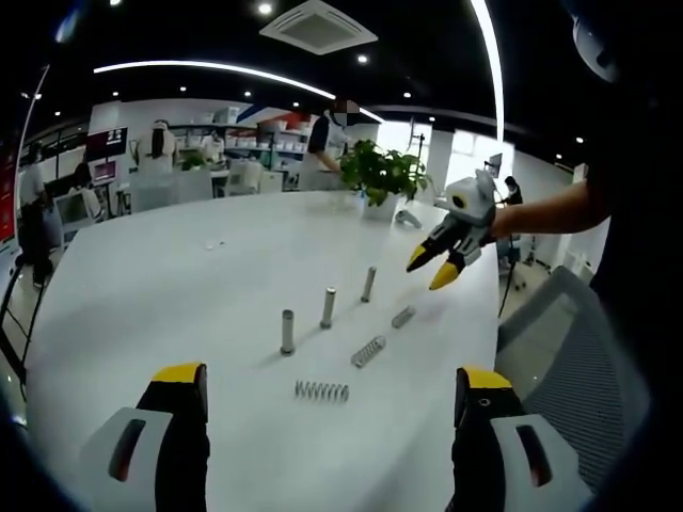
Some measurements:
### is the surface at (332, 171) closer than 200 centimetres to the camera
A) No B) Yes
B

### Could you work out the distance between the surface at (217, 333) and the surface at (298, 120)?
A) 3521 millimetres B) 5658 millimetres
B

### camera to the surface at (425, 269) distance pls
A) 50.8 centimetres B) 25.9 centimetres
A

